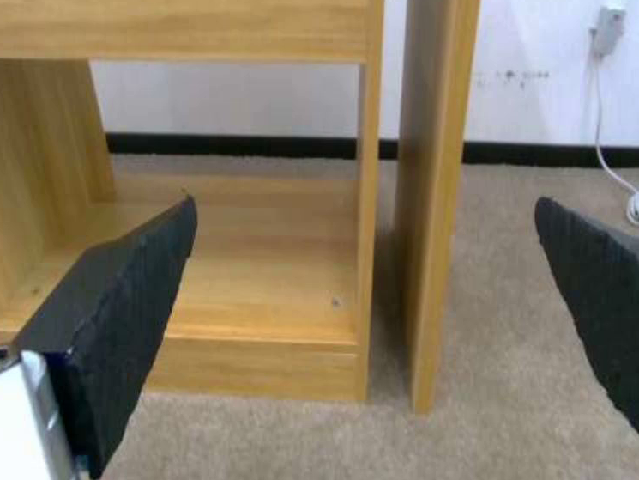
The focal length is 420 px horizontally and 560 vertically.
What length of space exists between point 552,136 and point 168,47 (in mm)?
1047

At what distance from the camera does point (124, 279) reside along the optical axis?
86 mm

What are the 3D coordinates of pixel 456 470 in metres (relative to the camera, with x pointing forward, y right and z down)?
(0.573, 0.189, 0.237)

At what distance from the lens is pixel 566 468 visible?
0.569 metres

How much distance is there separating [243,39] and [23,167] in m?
0.488

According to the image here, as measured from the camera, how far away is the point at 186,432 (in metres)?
0.622

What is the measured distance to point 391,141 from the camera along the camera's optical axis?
1.158 meters

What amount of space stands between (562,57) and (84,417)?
1.217 meters

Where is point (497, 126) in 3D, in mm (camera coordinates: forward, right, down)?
(1112, 486, -232)

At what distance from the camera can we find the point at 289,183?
0.907 m

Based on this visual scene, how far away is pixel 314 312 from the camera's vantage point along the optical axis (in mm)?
646

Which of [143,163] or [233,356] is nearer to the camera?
[233,356]

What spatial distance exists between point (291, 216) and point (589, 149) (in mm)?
869

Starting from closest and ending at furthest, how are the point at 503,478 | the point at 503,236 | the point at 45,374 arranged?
the point at 45,374 → the point at 503,478 → the point at 503,236

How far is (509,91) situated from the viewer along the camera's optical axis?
3.515 feet

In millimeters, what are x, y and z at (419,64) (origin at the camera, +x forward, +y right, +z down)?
(573, 141, -185)

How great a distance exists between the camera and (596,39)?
992 mm

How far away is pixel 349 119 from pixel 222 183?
42.1 centimetres

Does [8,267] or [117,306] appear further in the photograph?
[8,267]

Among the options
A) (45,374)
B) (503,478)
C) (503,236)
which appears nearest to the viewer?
(45,374)

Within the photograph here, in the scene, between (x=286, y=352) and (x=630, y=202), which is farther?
(x=630, y=202)

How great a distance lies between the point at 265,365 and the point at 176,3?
38.8cm

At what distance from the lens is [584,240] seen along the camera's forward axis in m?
0.101
